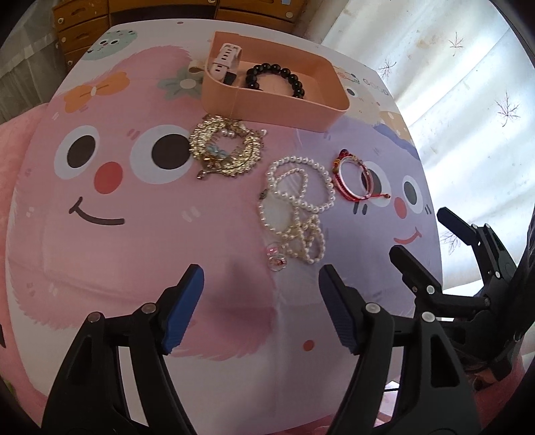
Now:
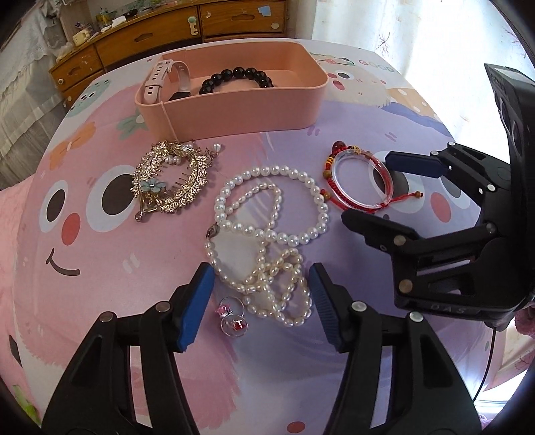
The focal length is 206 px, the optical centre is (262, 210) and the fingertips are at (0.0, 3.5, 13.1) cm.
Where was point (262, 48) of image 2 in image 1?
[299, 55]
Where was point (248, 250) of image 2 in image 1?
[287, 212]
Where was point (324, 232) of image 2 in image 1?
[331, 207]
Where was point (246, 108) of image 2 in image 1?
[293, 110]
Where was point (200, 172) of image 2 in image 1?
[254, 149]
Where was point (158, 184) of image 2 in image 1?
[221, 151]
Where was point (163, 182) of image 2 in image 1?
[223, 150]
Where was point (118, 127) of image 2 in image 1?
[160, 86]
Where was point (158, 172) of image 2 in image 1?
[213, 139]
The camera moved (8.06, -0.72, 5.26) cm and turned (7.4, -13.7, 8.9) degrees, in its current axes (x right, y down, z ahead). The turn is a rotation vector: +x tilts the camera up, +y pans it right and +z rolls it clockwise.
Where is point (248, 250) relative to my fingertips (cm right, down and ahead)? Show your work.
Match in image 1: (287, 212)
Lens distortion: small
With the camera's turn undone = (287, 212) rotated by (-7.4, 13.7, -8.9) degrees = (342, 232)
Parallax in x = 342 - 248 = 94 px
Pixels from centre = 342 - 262 = 80 px
Depth = (focal length * move right - pixels from centre * move ahead) / parallax = (206 * 8.06 - 80 * 5.26) / 94 = (1660.36 - 420.8) / 94 = 1239.56 / 94 = 13.2 cm
Right of the camera = (x - centre x) * depth / focal length = (248 - 262) * 13.2 / 206 = -0.9 cm
Down from the camera = (y - centre y) * depth / focal length = (250 - 210) * 13.2 / 206 = 2.6 cm
From the fingertips = (right, down, depth) - fingertips = (-0.9, 2.6, 13.2) - (0.0, 3.5, 13.1) = (-0.9, -0.9, 0.1) cm
Between the fingers? yes
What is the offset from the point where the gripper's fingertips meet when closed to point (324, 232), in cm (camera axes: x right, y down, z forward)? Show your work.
Match in image 1: (331, 207)
Lens distortion: small
With the camera's turn undone = (331, 207) rotated by (-7.4, 13.7, -8.9) degrees = (393, 219)
Parallax in x = 393 - 324 = 69 px
Pixels from centre = 393 - 262 = 131 px
Depth = (focal length * move right - pixels from centre * move ahead) / parallax = (206 * 8.06 - 131 * 5.26) / 69 = (1660.36 - 689.06) / 69 = 971.3 / 69 = 14.1 cm
Right of the camera ≈ 4.4 cm
Down from the camera ≈ 1.6 cm
From the fingertips = (right, down, depth) - fingertips = (4.4, 1.6, 14.1) - (0.0, 3.5, 13.1) = (4.4, -1.9, 1.0) cm
Between the fingers? maybe
